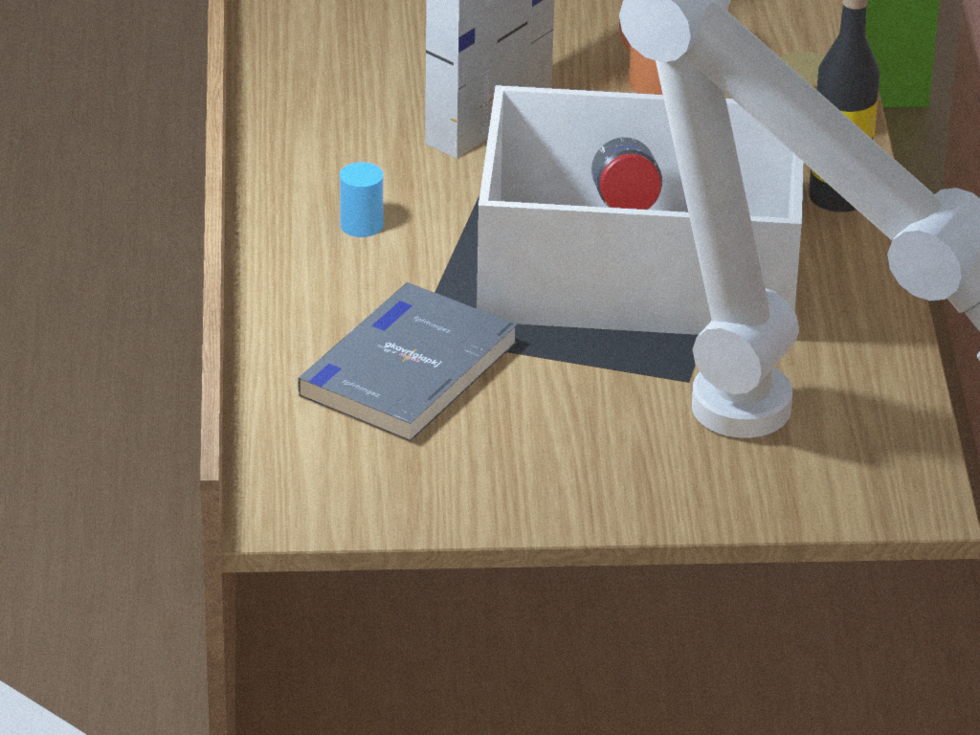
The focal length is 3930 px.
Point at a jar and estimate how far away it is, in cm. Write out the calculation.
Position in the image: (627, 174)
Edge pixels: (591, 173), (660, 173)
Apparent size = 660 − 591 = 69 px
Real size ≈ 8.5 cm
Depth = focal length × real size ÷ apparent size = 3930 × 8.5 ÷ 69 = 484.1 cm
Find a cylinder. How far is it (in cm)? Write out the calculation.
Position in the image: (361, 199)
Edge pixels: (361, 163), (361, 236)
Apparent size = 236 − 163 = 73 px
Real size ≈ 9.1 cm
Depth = focal length × real size ÷ apparent size = 3930 × 9.1 ÷ 73 = 489.9 cm
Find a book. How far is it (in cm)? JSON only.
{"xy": [407, 361], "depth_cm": 461.8}
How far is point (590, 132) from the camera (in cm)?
485.2
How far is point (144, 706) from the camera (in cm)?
510.3
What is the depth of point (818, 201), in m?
4.932
